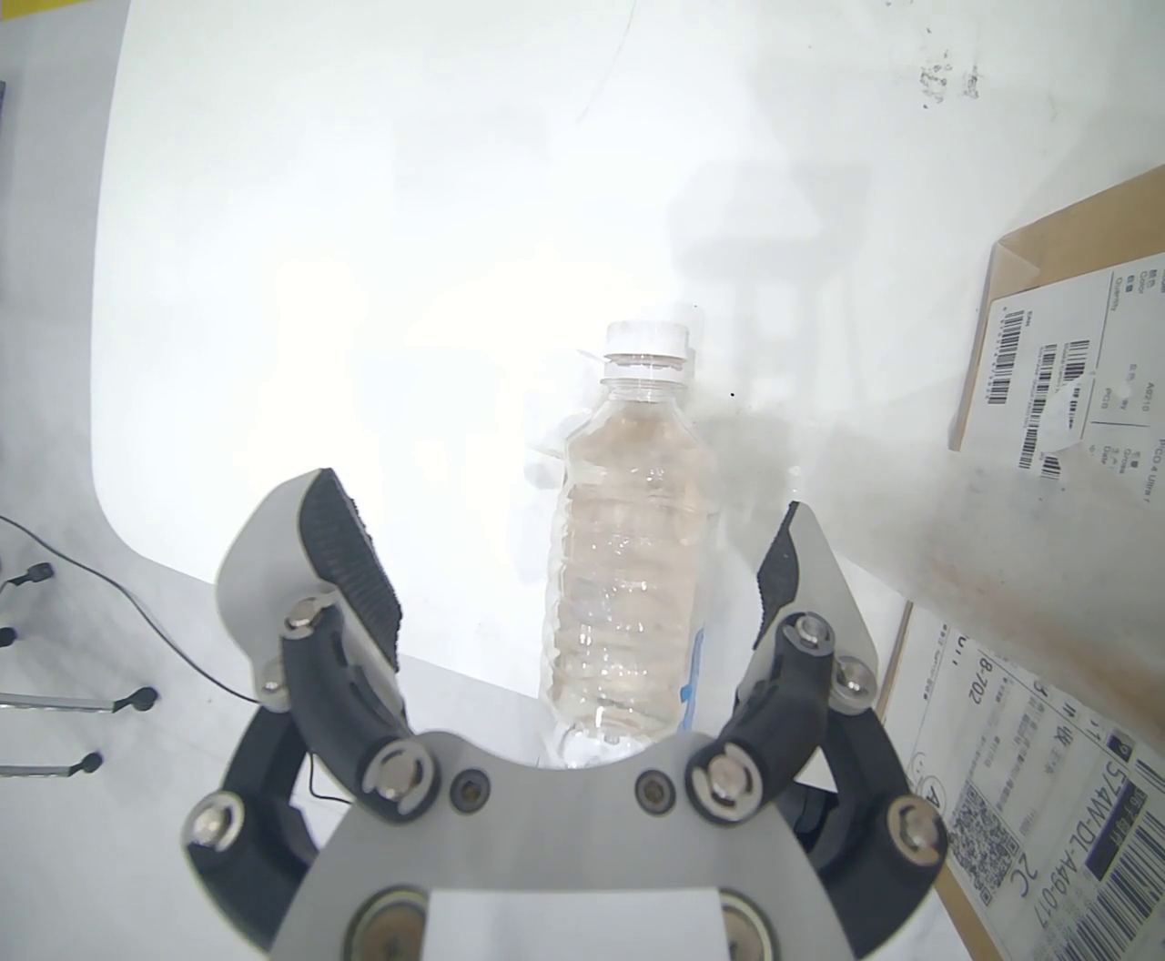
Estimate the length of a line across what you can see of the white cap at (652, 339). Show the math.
Real size ≈ 2.9 cm
Opposite edges: (606, 337), (687, 341)
Size in pixels = √((687 - 606)² + (341 - 337)²) = 81 px
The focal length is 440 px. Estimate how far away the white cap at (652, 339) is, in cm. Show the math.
Depth = focal length · real size / size in pixels = 440 · 2.9 / 81 = 15.8 cm
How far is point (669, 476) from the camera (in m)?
0.150
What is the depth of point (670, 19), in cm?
16.1
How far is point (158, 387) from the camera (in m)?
0.237
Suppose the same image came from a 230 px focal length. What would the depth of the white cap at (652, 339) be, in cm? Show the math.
Depth = focal length · real size / size in pixels = 230 · 2.9 / 81 = 8.2 cm
